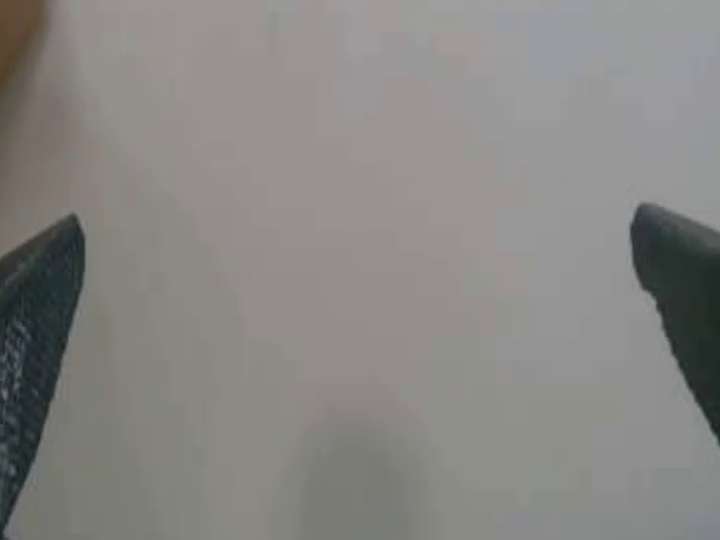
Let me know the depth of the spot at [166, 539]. about 69.2 centimeters
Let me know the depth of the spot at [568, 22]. about 57.5 centimeters
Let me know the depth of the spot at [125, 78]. about 61.9 centimeters
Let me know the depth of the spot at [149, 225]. about 64.2 centimeters
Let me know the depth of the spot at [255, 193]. about 64.0 centimeters
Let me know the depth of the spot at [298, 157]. about 63.2 centimeters
